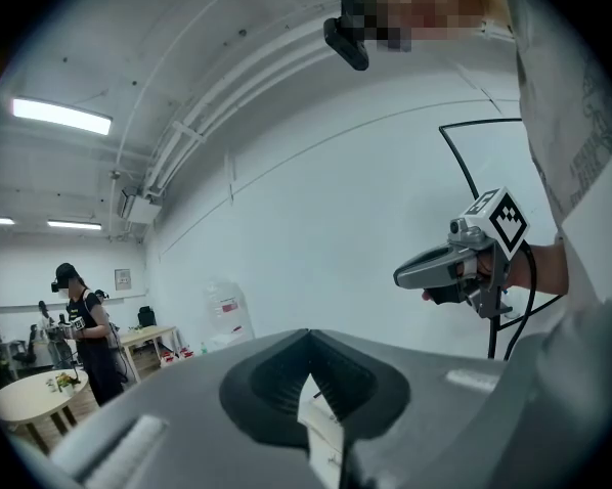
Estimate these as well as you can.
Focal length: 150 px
Tell me the distance between the camera and pixel (187, 167). I need it in m. Just the number.
2.11
distance from camera to pixel (270, 144)? I need it in m. Just the number.
1.29
Which object lies further away from the lens, pixel (237, 233) or pixel (383, 168)?
pixel (237, 233)
Is pixel (275, 180) less than 0.5 m away from where the picture was taken?
no
From the camera's point of view, is pixel (191, 254) or pixel (308, 395) farther away?
pixel (191, 254)
